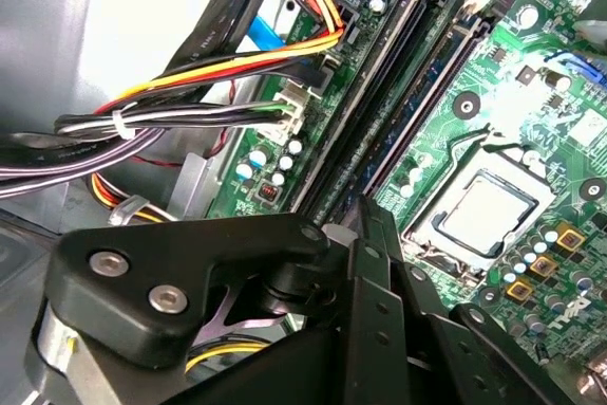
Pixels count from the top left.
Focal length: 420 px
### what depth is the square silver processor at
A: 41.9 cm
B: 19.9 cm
B

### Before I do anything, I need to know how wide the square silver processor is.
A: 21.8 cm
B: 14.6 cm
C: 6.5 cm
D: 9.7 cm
C

